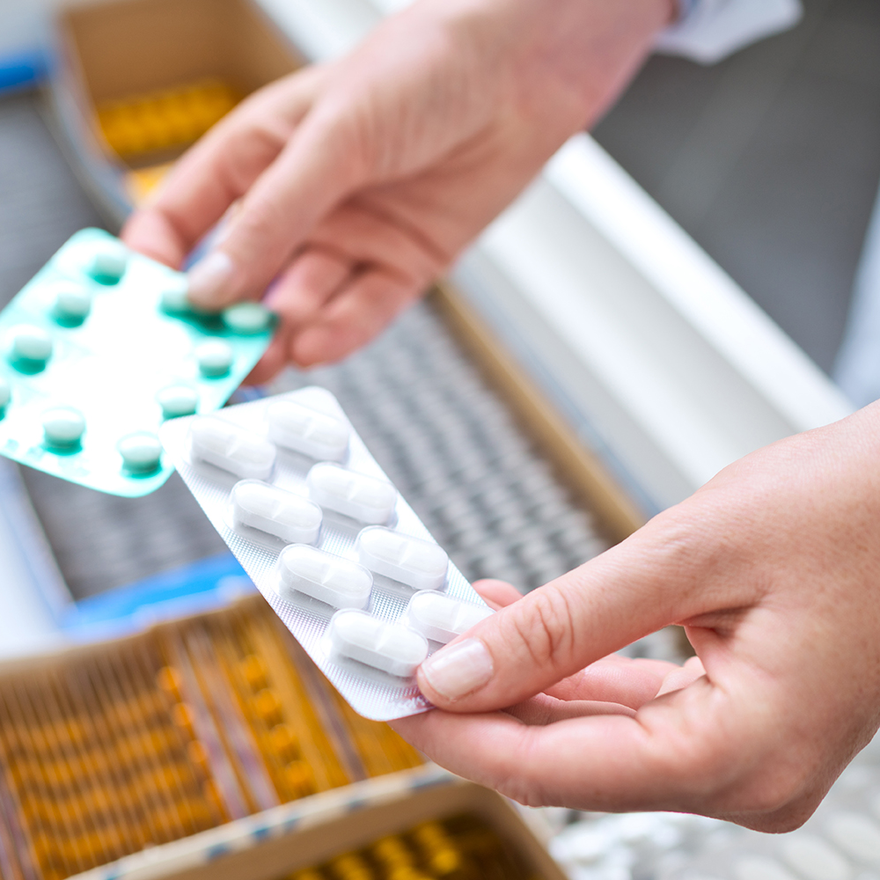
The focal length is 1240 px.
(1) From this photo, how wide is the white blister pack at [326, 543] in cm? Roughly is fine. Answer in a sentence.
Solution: Measured across, the white blister pack at [326, 543] comes to 4 cm.
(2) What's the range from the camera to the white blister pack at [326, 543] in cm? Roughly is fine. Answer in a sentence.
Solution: From where the picture was taken, the white blister pack at [326, 543] is about 27 cm away.
